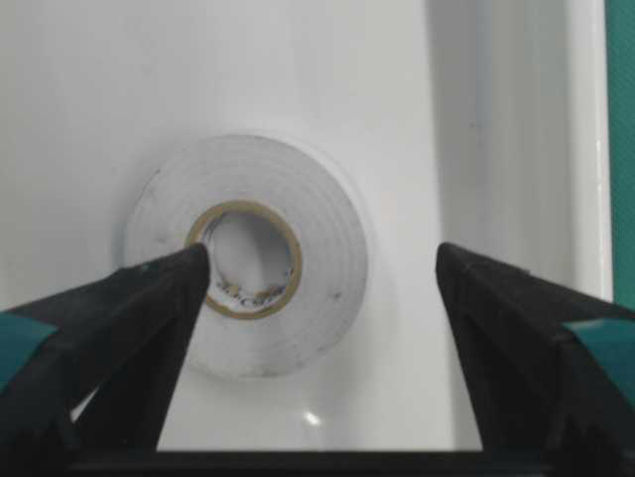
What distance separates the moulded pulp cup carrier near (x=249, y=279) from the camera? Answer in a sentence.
There isn't a moulded pulp cup carrier in this view.
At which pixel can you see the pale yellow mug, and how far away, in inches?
I'd need a view that shows the pale yellow mug, and this one doesn't.
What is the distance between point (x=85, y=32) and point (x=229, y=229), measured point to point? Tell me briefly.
Just about 3.2 inches.
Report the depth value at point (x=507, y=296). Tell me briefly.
4.1 inches or so.
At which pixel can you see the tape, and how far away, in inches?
(x=253, y=253), 8.1 inches
